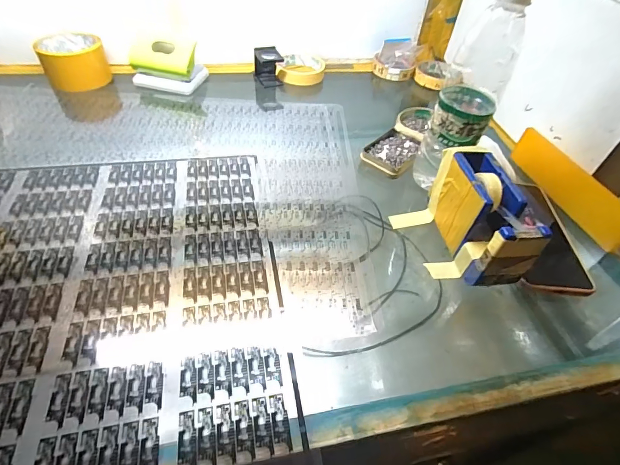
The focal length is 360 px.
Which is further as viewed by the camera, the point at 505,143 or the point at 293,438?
the point at 505,143

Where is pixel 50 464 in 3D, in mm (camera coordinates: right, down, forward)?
(-168, 150, 234)

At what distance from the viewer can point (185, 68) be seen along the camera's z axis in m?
0.569

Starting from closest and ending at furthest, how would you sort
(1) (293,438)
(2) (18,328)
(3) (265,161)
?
(1) (293,438)
(2) (18,328)
(3) (265,161)

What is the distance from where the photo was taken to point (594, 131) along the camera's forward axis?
0.426 m

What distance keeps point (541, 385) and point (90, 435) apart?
34.6 centimetres

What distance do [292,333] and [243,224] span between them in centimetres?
13.8

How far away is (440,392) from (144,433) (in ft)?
0.735

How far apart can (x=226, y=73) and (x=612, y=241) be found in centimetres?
62.1

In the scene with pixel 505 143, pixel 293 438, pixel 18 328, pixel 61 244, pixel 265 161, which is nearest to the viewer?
pixel 293 438

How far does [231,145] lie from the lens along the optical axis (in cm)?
49.3

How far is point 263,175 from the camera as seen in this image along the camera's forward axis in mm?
452

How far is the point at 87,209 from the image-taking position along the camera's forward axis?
0.390m

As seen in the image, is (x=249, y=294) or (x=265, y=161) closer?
(x=249, y=294)

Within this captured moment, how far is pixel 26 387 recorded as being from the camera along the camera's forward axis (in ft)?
0.866

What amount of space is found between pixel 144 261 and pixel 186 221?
0.206ft

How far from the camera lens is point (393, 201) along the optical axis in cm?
60.0

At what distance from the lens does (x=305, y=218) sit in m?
0.406

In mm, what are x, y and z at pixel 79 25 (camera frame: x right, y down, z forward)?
(-403, -362, 631)

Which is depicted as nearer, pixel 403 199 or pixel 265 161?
pixel 265 161

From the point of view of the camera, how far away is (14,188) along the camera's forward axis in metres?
0.403

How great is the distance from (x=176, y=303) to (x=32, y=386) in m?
0.112

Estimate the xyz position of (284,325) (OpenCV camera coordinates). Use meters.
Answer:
(-0.022, 0.081, 0.312)
